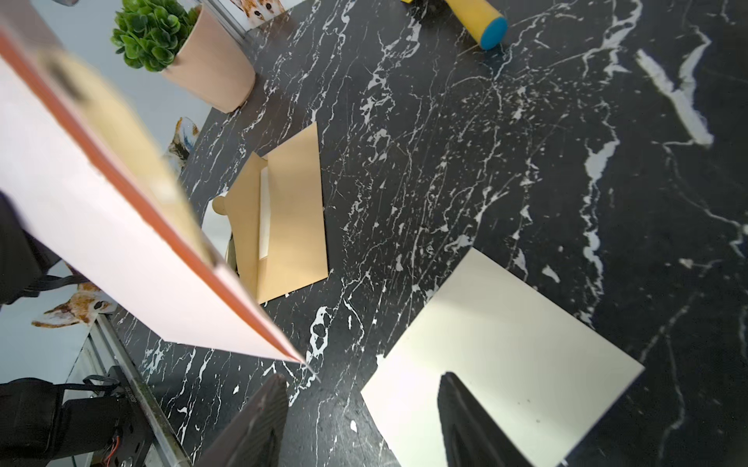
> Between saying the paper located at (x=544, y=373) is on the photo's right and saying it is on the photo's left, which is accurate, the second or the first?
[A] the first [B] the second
[A] the first
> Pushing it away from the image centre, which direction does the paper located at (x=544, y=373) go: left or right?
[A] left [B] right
[B] right
